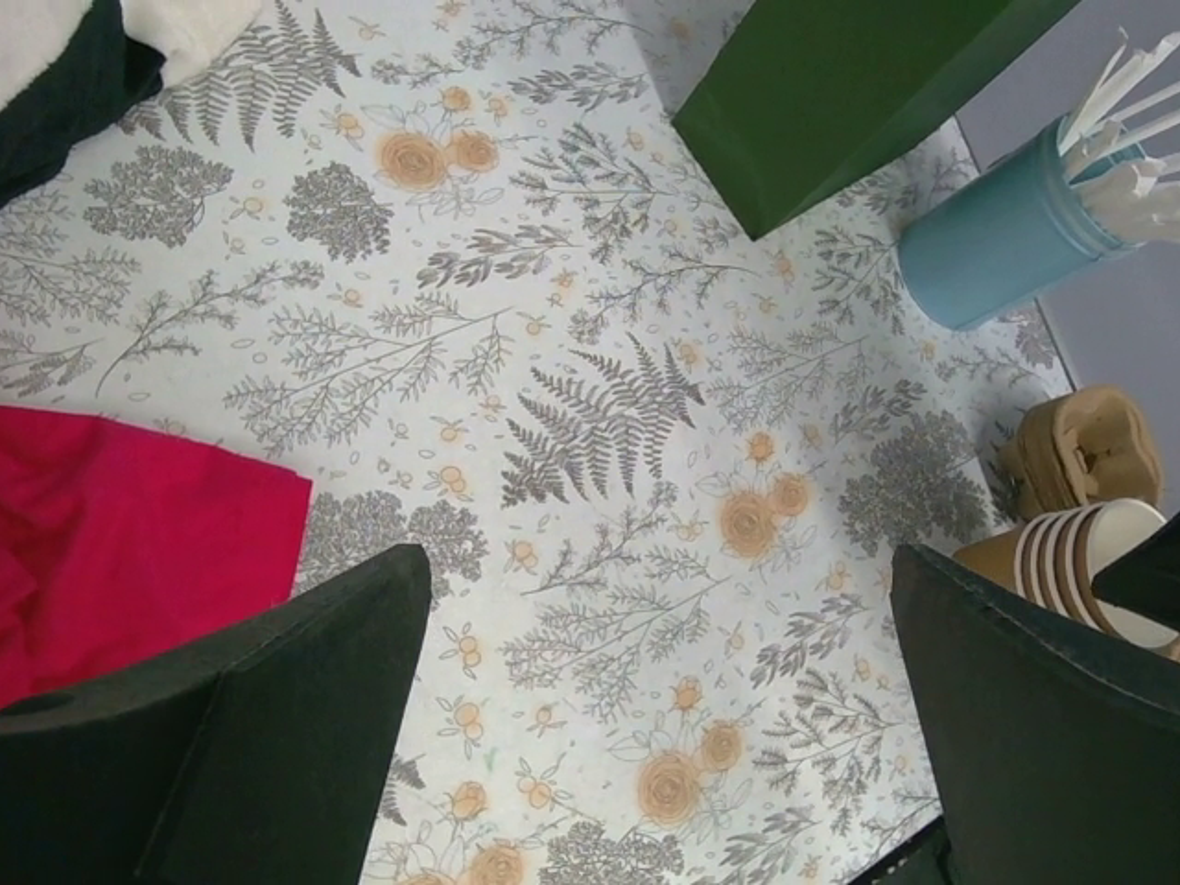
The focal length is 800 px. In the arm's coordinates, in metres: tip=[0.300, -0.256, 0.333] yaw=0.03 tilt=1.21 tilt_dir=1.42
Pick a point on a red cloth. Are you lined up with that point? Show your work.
Red cloth: at (37, 535)
Where the gripper would land if lowered straight down: (410, 640)
Offset right in the image ≈ -0.168 m
Offset up in the image ≈ 0.039 m
Image right, in the arm's axes = (cos(yaw), sin(yaw)) = (cos(0.03), sin(0.03)) = (1.000, 0.030)
Image up, in the arm's axes = (-sin(yaw), cos(yaw)) = (-0.030, 1.000)
Move = offset right × image right + offset up × image up = -0.168 × (1.000, 0.030) + 0.039 × (-0.030, 1.000) = (-0.169, 0.034) m
Target = tip + move = (0.300, -0.256) + (-0.169, 0.034) = (0.131, -0.222) m
Length of the move = √((-0.169)² + 0.034²) = 0.172 m
Lined up (within 0.02 m)? 0.172 ≥ 0.02, so no
